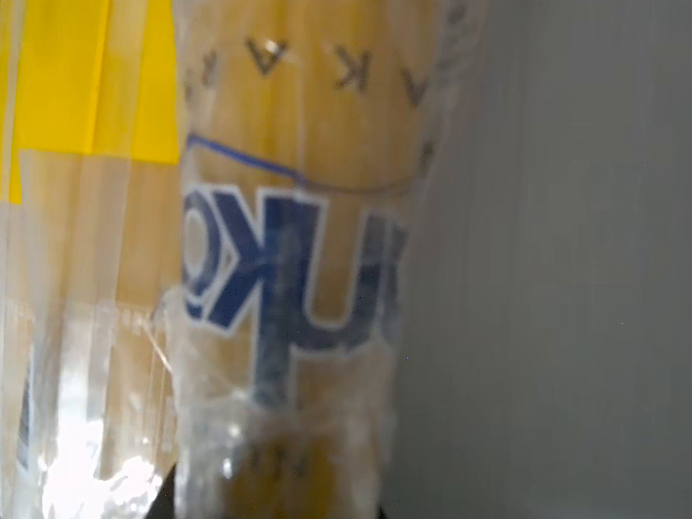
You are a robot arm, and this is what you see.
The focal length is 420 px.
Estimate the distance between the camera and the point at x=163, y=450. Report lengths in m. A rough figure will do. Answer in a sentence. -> The depth of the point at x=163, y=450 is 0.10 m.
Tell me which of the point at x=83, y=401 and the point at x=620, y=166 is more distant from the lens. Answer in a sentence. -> Given the point at x=83, y=401 and the point at x=620, y=166, the farther one from the lens is the point at x=83, y=401.
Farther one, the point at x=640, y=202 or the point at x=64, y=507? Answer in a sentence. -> Of the two, the point at x=640, y=202 and the point at x=64, y=507, the farther is the point at x=64, y=507.
